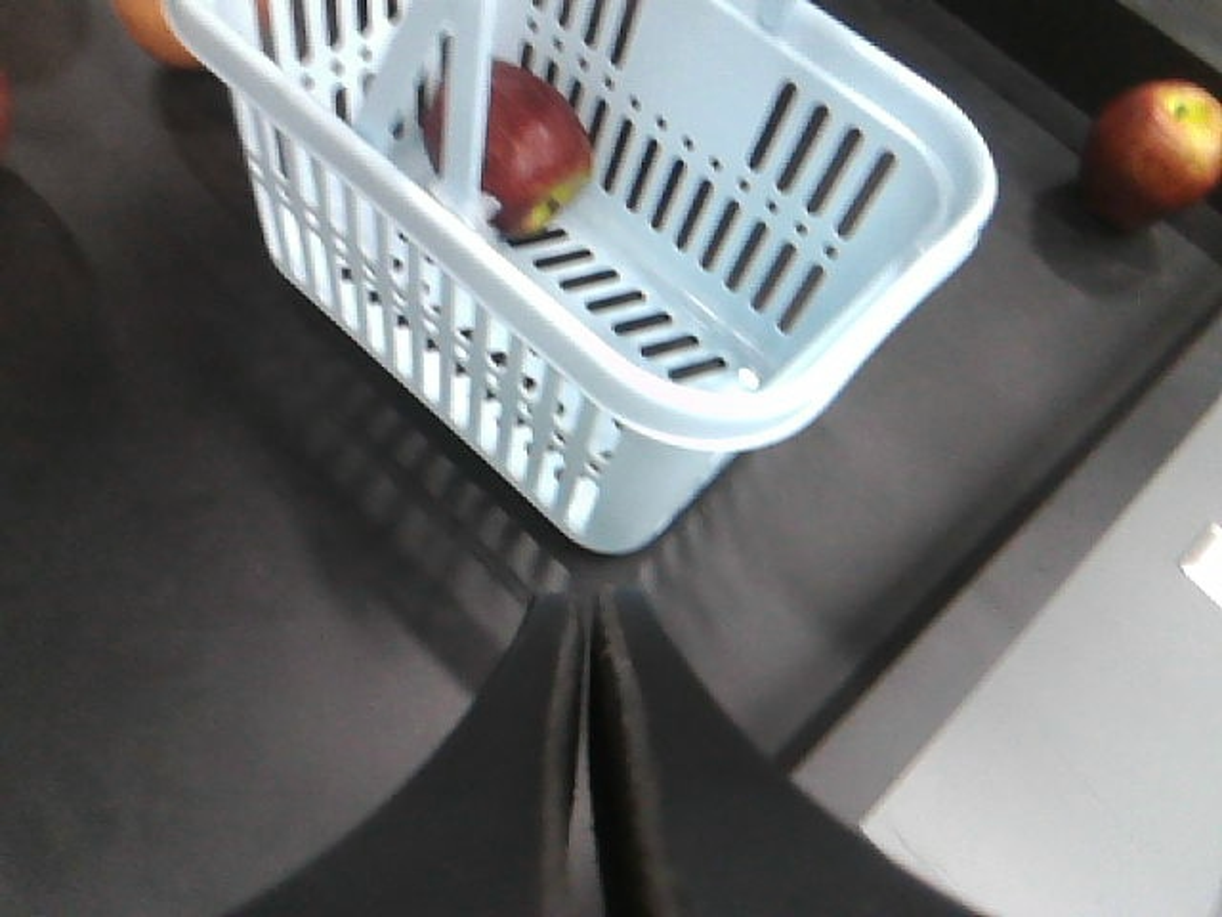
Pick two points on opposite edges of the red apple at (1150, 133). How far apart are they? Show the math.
Actual size: about 7.6 cm
Edges: (1150, 83), (1150, 222)
Size in the image = 222 - 83 = 139 px
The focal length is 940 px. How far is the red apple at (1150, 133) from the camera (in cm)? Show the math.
Depth = focal length * actual size / size in the image = 940 * 7.6 / 139 = 51.4 cm
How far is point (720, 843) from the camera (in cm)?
6.7
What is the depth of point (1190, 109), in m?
0.508
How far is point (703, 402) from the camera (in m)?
0.258
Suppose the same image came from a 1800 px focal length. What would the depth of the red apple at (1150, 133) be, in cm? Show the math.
Depth = focal length * actual size / size in the image = 1800 * 7.6 / 139 = 98.4 cm
